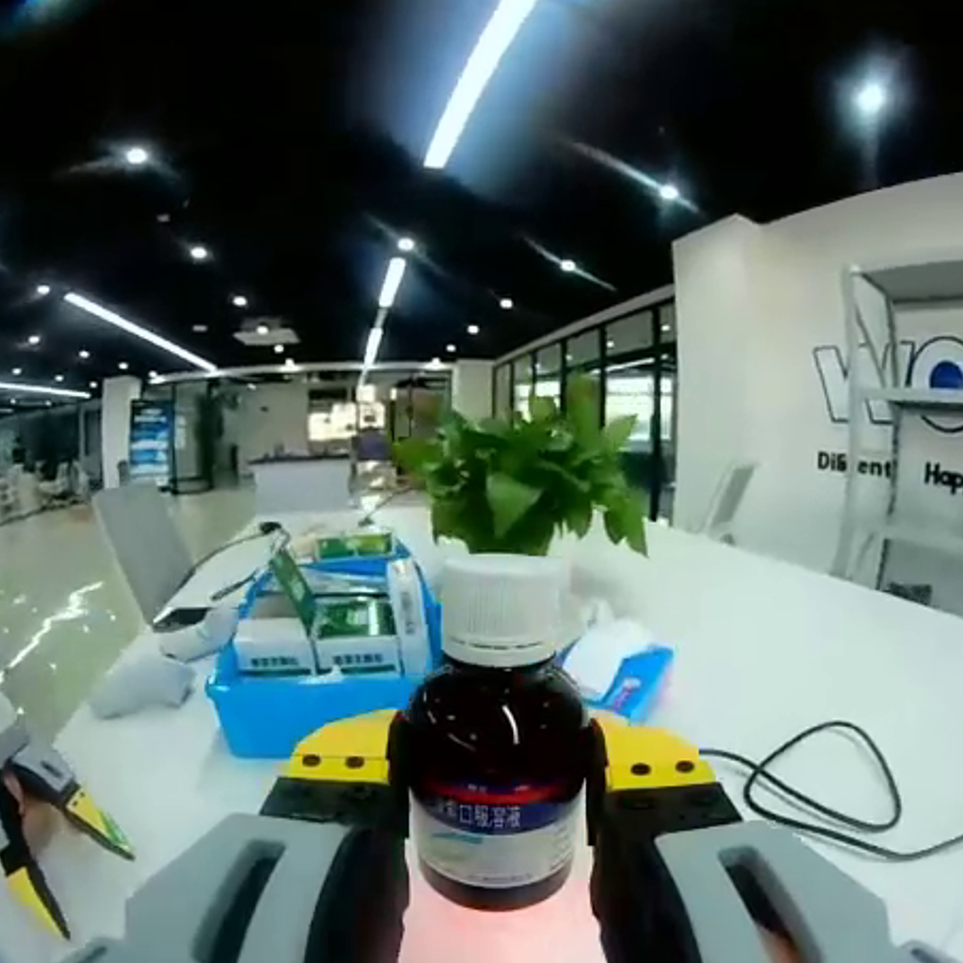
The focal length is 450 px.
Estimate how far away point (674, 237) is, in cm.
309.5
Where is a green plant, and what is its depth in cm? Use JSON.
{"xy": [510, 482], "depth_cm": 56.5}
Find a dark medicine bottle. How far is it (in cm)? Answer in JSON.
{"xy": [497, 721], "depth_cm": 9.1}
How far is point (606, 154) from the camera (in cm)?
224.9
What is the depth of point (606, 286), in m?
4.278
